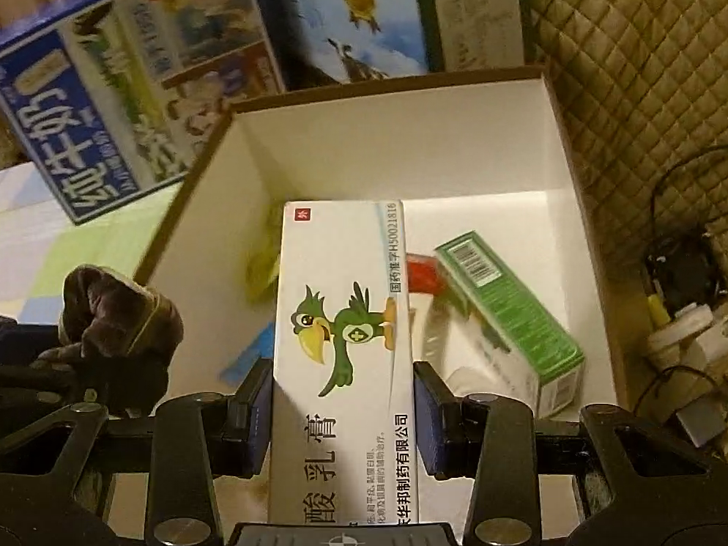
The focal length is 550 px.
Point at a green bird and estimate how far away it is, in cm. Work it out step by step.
Location: (357, 325)
Endpoints: (302, 346), (395, 309)
Size in pixels = √((395 − 302)² + (346 − 309)²) = 100 px
Actual size ≈ 2.6 cm
Distance from the camera = focal length × actual size ÷ size in pixels = 550 × 2.6 ÷ 100 = 14.3 cm
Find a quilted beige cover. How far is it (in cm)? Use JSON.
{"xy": [663, 4], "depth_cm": 48.7}
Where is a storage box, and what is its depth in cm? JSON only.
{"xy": [113, 84], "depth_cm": 48.6}
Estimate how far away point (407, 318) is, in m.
0.139
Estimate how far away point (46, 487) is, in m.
0.061
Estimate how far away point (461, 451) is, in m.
0.097
